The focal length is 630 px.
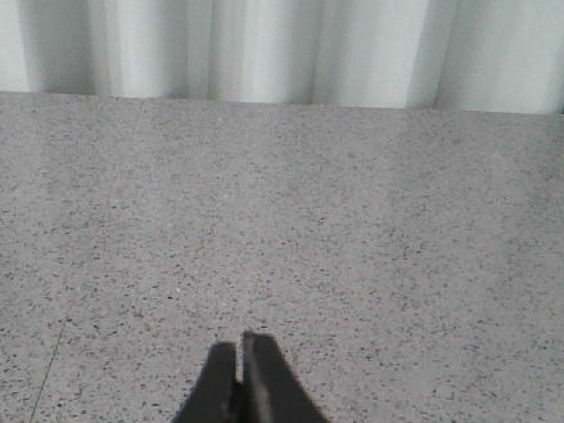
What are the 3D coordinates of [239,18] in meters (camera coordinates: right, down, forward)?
(-0.044, -0.197, 0.648)

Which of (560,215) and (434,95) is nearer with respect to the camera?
(560,215)

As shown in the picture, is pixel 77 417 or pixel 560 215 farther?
pixel 560 215

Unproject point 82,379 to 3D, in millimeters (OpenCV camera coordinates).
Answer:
(-107, 91, 335)

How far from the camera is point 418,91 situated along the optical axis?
0.703m

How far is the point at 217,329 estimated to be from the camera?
378 mm

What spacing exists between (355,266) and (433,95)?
13.64 inches

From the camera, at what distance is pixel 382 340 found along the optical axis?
0.385 metres

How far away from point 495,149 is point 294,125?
0.625ft

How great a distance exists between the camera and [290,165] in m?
0.560

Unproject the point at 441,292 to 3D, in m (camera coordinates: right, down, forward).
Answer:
(0.105, 0.053, 0.429)

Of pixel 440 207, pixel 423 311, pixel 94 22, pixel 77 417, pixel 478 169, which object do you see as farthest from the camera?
pixel 94 22

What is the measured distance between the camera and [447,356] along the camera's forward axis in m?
0.380

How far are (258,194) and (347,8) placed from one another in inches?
10.29

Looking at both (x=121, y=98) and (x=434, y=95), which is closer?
(x=121, y=98)

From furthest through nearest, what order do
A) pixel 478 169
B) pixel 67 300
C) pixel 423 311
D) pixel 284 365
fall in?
1. pixel 478 169
2. pixel 423 311
3. pixel 67 300
4. pixel 284 365

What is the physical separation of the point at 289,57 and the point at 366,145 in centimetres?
13.7

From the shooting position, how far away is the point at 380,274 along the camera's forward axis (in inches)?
17.33

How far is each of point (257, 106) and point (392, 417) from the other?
0.399 m

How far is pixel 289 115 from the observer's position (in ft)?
2.132

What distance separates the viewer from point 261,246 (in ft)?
1.490

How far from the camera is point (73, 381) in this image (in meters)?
0.334

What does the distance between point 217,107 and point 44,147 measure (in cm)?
18.4
